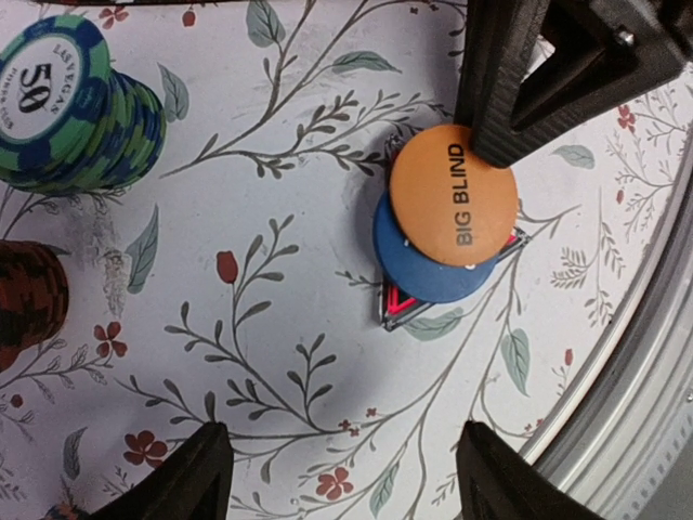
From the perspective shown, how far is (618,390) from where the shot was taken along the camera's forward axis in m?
0.16

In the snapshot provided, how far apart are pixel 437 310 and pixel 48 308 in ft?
0.47

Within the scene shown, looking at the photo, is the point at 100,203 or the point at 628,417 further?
the point at 628,417

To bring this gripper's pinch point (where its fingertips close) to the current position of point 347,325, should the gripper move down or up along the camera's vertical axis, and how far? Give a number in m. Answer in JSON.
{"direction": "up", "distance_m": 0.027}

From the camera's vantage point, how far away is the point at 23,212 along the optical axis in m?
0.11

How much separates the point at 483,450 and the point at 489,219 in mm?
75

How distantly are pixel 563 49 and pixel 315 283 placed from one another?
0.13m

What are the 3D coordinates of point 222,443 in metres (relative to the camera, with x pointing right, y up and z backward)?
(-0.033, -0.051, -0.088)

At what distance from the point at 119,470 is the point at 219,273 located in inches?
3.80

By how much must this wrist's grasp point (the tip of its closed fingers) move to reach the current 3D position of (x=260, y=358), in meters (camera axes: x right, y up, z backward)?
(-0.030, 0.015, -0.031)

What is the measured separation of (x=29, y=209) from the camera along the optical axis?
0.353 ft

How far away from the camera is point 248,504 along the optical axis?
124mm

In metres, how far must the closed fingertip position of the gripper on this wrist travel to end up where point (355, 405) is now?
0.04

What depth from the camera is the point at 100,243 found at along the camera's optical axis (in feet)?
0.37

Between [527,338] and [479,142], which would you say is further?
[527,338]

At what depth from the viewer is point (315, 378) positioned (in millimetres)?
128

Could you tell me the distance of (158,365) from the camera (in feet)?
0.39

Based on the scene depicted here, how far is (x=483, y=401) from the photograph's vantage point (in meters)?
0.14

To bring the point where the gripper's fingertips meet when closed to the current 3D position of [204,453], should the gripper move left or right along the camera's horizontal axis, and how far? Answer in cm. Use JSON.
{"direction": "left", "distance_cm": 3.4}

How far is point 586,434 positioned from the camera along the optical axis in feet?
0.53

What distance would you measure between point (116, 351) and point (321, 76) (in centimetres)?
12.8

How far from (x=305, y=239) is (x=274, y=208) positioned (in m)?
0.01

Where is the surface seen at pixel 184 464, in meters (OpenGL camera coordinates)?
(-0.035, -0.047, -0.068)

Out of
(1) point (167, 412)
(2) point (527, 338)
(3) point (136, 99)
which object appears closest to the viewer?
(3) point (136, 99)

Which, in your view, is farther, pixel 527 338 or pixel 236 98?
pixel 527 338

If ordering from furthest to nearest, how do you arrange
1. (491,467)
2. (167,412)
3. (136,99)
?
(167,412), (136,99), (491,467)

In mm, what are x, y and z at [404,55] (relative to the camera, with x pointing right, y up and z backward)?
(24, 80, -132)
